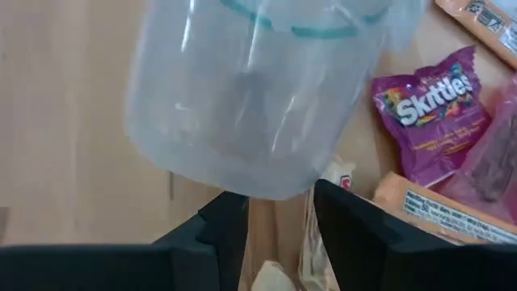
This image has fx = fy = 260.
What distance is the purple packet at (x=430, y=106) from the robot's fingertips?
[a] 3.1 in
[b] 4.5 in
[c] 2.1 in
[d] 1.5 in
Answer: b
